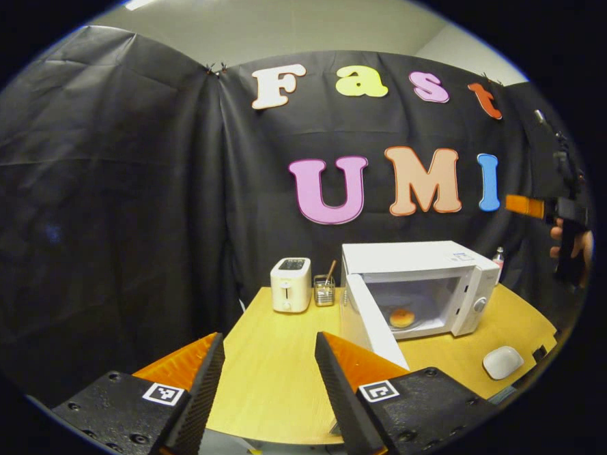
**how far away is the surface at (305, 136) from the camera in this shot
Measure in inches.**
32.4 in

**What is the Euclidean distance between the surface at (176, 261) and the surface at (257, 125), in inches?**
28.1 in

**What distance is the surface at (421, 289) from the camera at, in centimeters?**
60.7 cm

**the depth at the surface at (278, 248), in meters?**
0.902 m

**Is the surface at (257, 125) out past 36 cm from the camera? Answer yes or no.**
yes

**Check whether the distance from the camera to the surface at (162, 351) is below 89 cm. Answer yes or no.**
yes

